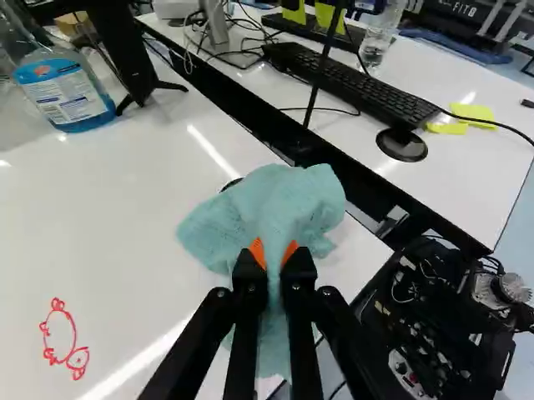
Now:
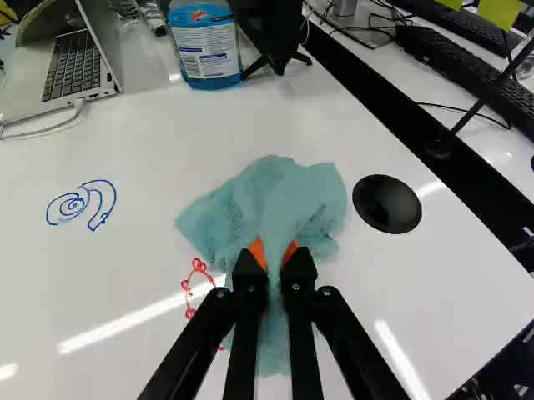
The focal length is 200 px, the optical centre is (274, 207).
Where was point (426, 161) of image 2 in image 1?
[293, 157]
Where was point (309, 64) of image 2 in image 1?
[186, 91]
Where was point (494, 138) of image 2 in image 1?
[347, 126]
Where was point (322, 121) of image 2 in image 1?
[194, 140]
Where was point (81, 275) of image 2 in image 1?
out of view
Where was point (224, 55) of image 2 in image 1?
[84, 98]
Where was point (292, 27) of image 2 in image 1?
[136, 65]
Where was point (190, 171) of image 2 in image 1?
[56, 214]
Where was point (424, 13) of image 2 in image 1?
[291, 30]
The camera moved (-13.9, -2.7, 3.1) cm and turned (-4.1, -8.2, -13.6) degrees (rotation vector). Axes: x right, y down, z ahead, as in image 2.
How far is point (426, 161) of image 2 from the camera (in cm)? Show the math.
Match in image 1: (293, 157)
Lens distortion: small
Corrected for the turn = (293, 157) rotated by (4.1, 8.2, 13.6) degrees = (337, 150)
Shift in x = 337 - 426 = -89 px
Pixels from centre = 337 - 274 = 63 px
Depth = (focal length * move right - pixels from centre * move ahead) / shift = (200 * (-13.9) - 63 * 3.1) / (-89) = (-2780 - 195.3) / (-89) = -2975.3 / (-89) = 33.4 cm
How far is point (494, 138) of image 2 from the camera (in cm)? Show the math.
Match in image 1: (347, 126)
Lens distortion: too large to triangulate
Estimated depth ≈ 32.0 cm
